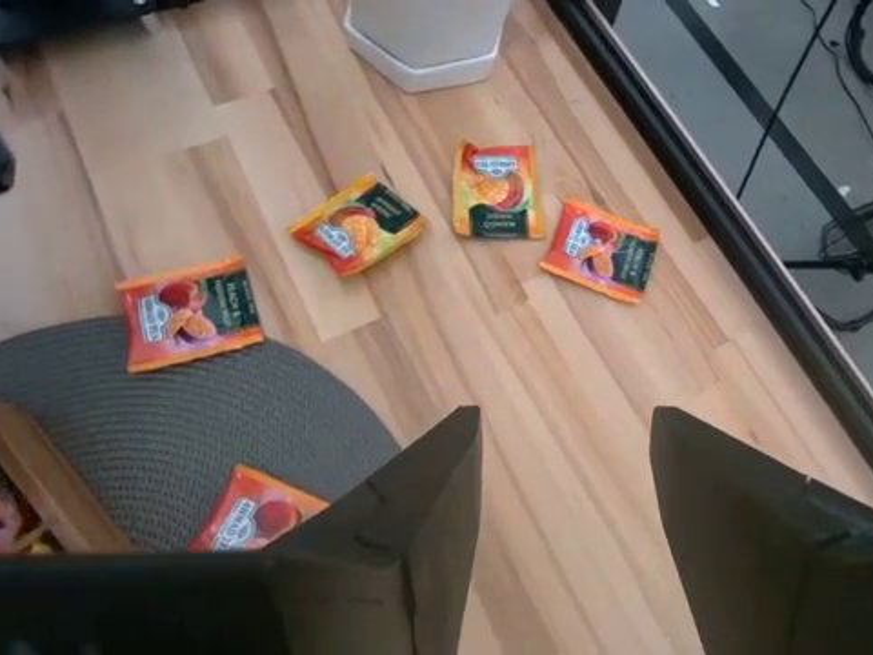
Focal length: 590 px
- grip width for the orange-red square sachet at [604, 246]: 2.9 inches
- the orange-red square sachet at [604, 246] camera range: 16.9 inches
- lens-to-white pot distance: 16.6 inches
